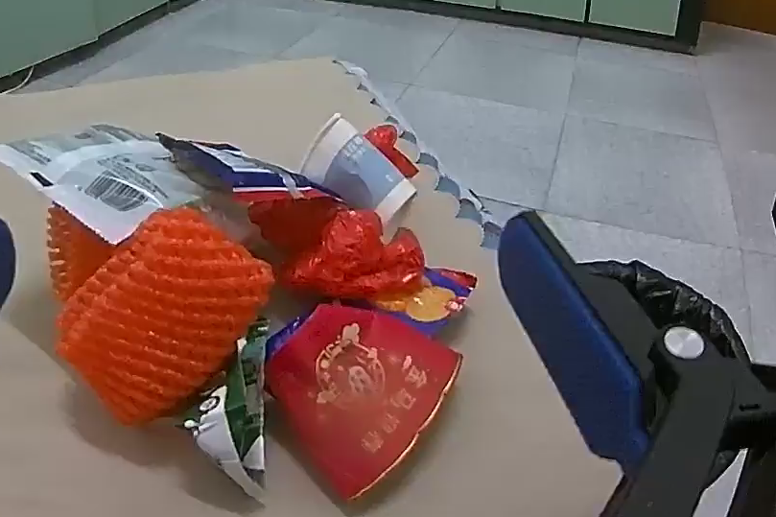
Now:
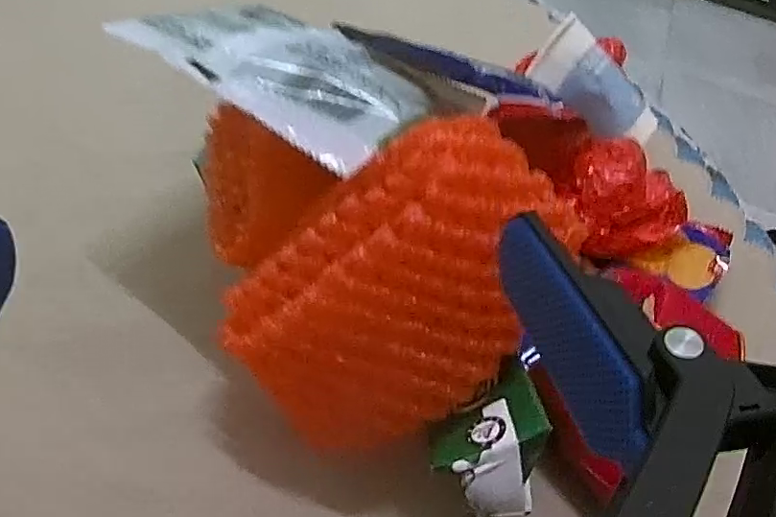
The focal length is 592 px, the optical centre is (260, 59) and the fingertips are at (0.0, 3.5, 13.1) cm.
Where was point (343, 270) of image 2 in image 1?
[105, 299]
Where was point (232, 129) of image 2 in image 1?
[58, 217]
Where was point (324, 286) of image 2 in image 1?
[95, 309]
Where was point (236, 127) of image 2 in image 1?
[60, 216]
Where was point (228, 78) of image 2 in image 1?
[56, 184]
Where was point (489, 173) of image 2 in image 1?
[185, 242]
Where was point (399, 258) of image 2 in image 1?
[133, 292]
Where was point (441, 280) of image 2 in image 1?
[161, 306]
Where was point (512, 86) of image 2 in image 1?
[258, 178]
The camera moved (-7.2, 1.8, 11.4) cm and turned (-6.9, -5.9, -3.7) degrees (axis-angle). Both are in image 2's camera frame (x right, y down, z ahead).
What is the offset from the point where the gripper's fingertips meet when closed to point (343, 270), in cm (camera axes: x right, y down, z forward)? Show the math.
In image 1: (105, 299)
Lens distortion: too large to triangulate
Depth ≈ 15.0 cm
Right of the camera ≈ 2.2 cm
Down from the camera ≈ 5.6 cm
Offset = (right, down, depth) - fingertips = (2.2, 5.6, 15.0) - (0.0, 3.5, 13.1) = (2.2, 2.1, 1.9) cm
Would the fingertips close on that exact spot? no
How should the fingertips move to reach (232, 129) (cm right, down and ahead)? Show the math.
In image 1: (58, 217)
Lens distortion: too large to triangulate
Depth ≈ 21.9 cm
Right of the camera = (x - centre x) × depth / focal length = (232 - 260) × 21.9 / 592 = -1.0 cm
Down from the camera = (y - centre y) × depth / focal length = (129 - 59) × 21.9 / 592 = 2.6 cm
Offset = (right, down, depth) - fingertips = (-1.0, 2.6, 21.9) - (0.0, 3.5, 13.1) = (-1.0, -0.9, 8.8) cm
Would the fingertips close on that exact spot? no
